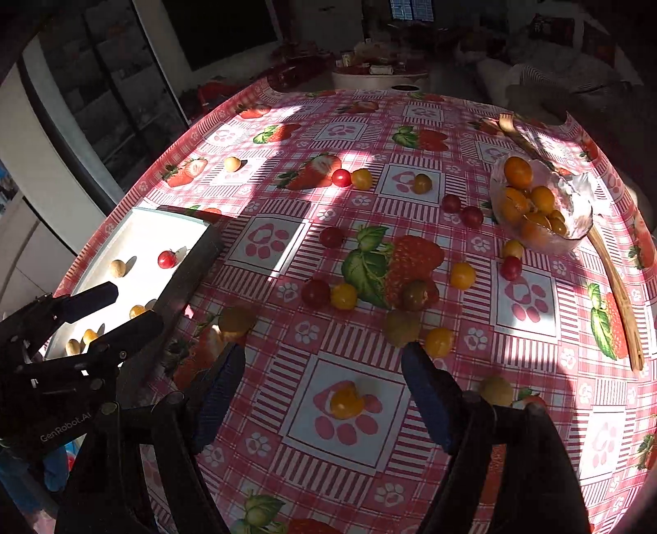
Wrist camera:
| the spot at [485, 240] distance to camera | 20.0 cm. |
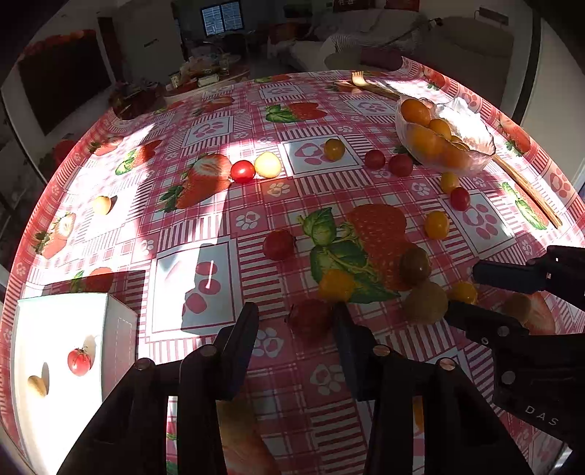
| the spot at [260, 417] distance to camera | 9.6 cm. |
